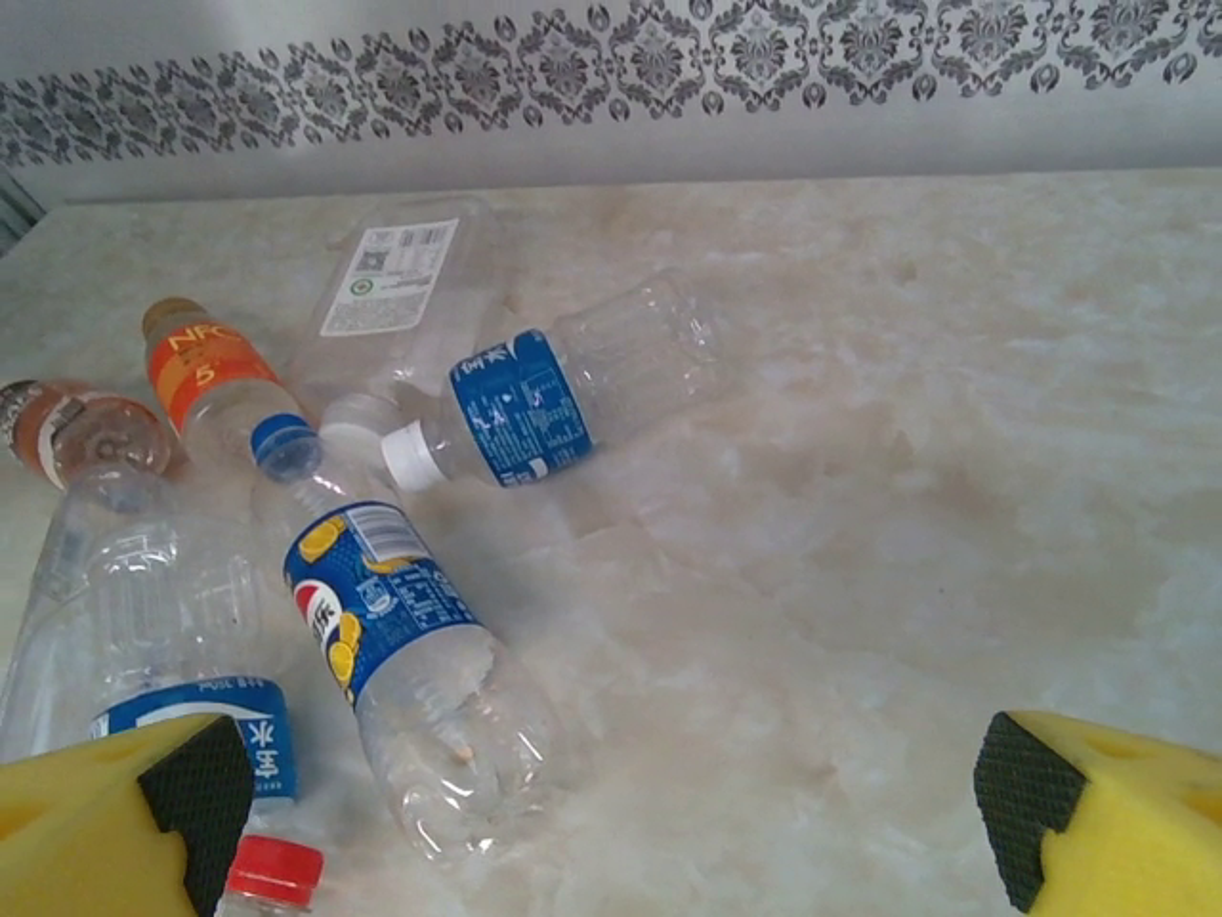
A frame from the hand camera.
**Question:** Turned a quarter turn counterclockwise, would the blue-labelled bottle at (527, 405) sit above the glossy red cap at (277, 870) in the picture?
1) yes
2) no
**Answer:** 1) yes

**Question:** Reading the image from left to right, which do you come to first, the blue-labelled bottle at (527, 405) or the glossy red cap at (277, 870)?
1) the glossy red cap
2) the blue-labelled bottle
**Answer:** 1) the glossy red cap

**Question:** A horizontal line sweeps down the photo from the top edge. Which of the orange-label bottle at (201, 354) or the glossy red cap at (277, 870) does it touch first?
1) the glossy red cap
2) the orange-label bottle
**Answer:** 2) the orange-label bottle

